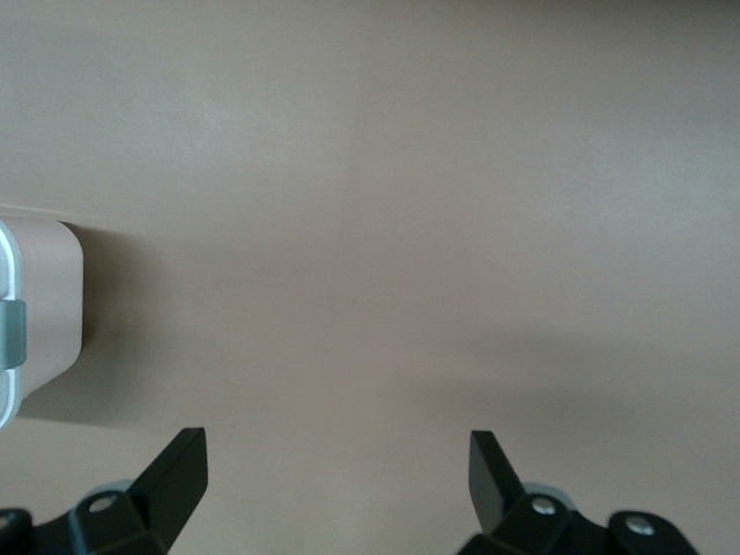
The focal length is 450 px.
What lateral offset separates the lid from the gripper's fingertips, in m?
Around 0.317 m to the left.
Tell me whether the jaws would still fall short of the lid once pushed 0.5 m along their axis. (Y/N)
N
